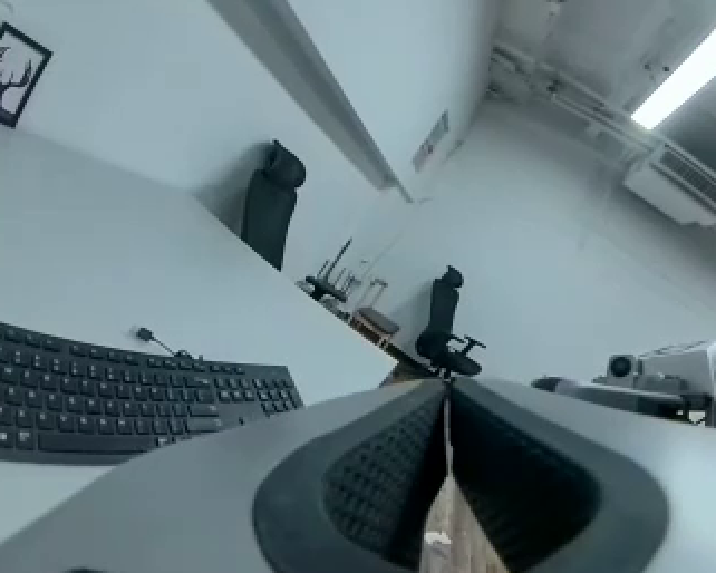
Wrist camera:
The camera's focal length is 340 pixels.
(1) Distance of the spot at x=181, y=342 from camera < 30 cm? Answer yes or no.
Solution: No
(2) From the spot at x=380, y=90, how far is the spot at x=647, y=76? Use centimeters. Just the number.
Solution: 218.7
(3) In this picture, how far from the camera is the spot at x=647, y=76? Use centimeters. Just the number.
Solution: 164.4
